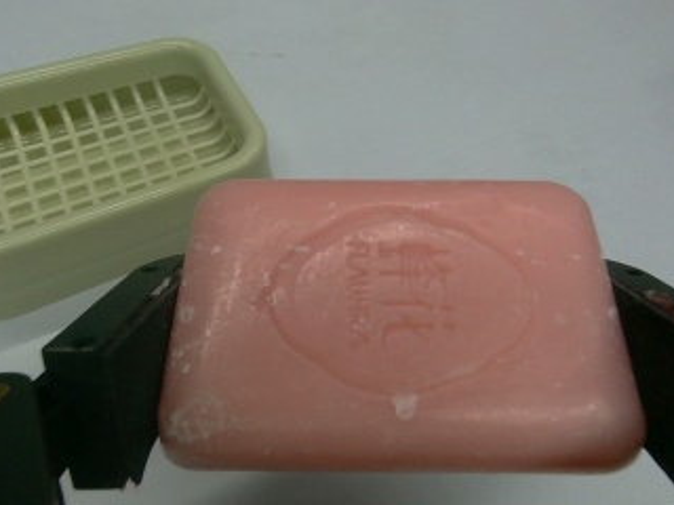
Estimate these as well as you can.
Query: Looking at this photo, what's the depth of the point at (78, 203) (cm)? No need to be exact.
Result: Approx. 16cm.
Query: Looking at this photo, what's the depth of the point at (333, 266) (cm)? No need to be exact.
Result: Approx. 7cm.
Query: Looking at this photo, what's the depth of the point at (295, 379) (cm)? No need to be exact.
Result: Approx. 6cm.
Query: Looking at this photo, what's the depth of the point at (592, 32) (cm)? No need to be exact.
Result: Approx. 29cm.
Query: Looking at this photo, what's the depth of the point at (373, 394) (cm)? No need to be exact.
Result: Approx. 6cm.
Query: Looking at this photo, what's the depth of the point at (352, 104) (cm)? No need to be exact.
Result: Approx. 23cm.
